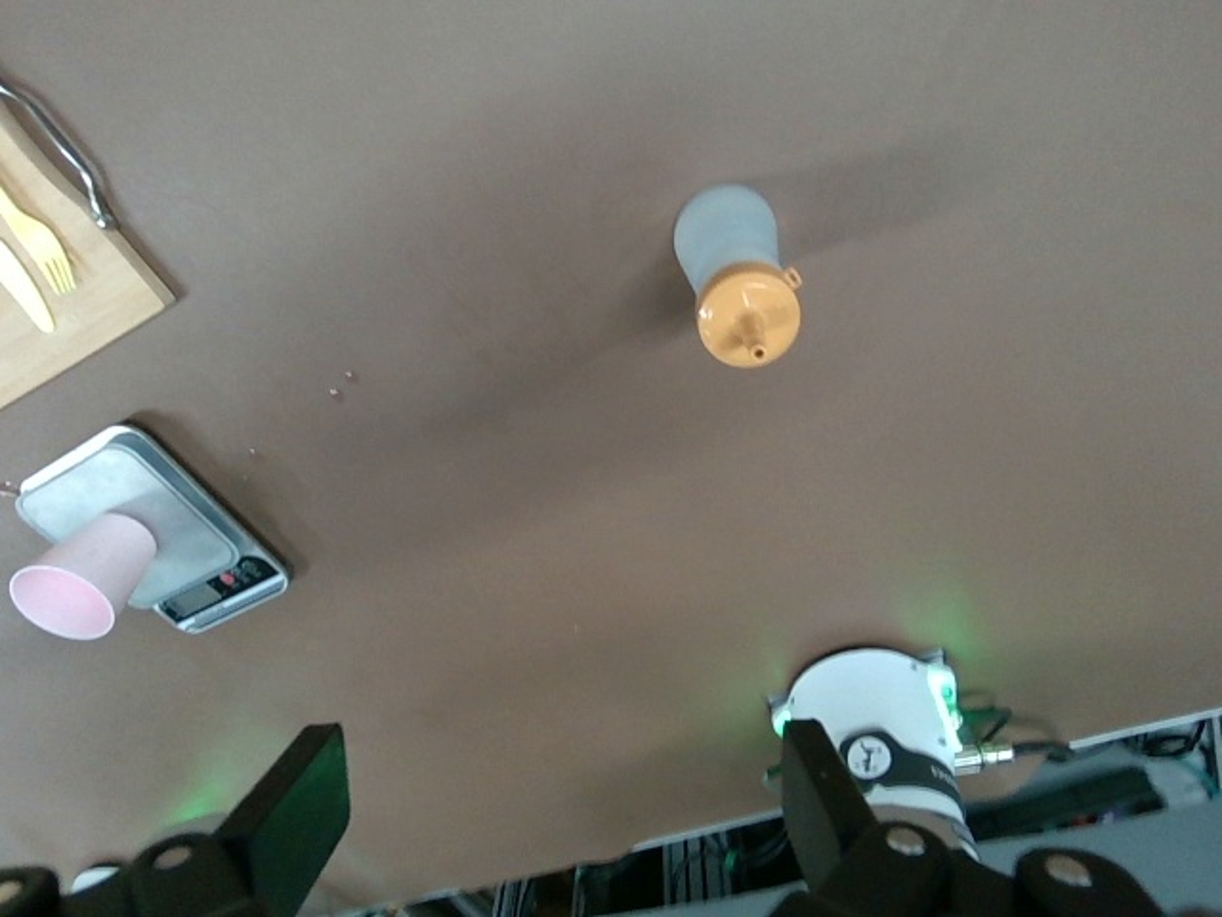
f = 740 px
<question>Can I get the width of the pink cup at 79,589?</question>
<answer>I'd estimate 7.2 cm.</answer>
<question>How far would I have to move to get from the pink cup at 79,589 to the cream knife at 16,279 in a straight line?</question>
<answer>They're about 23.4 cm apart.</answer>
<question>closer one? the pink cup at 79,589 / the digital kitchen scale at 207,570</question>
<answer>The pink cup is the nearer one.</answer>
